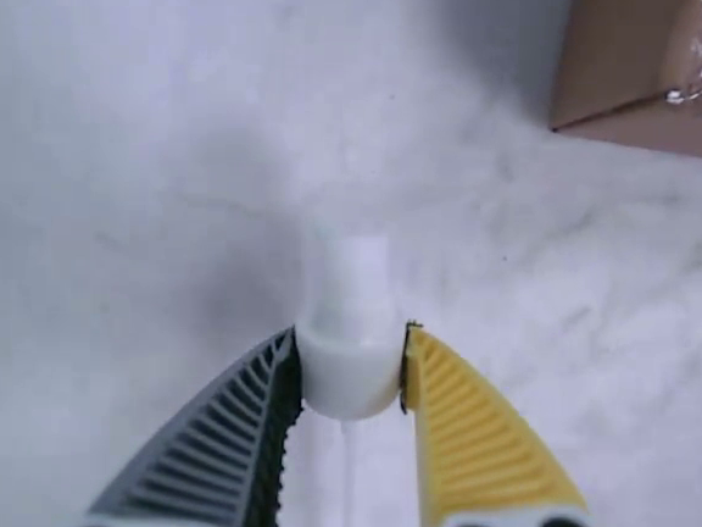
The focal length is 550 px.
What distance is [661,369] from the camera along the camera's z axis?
0.149m

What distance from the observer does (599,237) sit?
0.145 meters

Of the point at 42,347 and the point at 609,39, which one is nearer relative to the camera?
the point at 609,39

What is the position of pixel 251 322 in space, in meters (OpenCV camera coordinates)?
(-0.026, 0.015, 0.144)

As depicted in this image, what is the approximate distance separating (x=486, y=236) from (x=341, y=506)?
3.24 inches

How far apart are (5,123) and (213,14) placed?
0.057 metres

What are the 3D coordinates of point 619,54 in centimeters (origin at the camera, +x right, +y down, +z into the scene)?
(5.3, -4.1, 10.7)

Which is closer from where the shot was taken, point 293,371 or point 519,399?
point 293,371

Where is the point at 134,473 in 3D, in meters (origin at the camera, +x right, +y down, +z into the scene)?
(-0.033, 0.033, 0.087)

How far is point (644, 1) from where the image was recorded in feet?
0.328

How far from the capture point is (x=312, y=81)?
0.457 feet

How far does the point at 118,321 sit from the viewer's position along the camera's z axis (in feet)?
0.465

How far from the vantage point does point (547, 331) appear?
0.482ft

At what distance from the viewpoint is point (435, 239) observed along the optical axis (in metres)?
0.144

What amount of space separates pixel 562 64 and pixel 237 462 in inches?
4.71

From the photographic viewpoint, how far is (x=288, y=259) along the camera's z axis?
0.143 m

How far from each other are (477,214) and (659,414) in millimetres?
75

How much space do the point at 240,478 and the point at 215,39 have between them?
0.104 metres

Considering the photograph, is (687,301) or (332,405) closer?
(332,405)

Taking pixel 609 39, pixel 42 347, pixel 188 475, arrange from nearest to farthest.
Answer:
pixel 188 475
pixel 609 39
pixel 42 347

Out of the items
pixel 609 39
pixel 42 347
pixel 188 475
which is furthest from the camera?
pixel 42 347

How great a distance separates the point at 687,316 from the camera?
0.148m

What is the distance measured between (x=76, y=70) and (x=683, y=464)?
190 mm
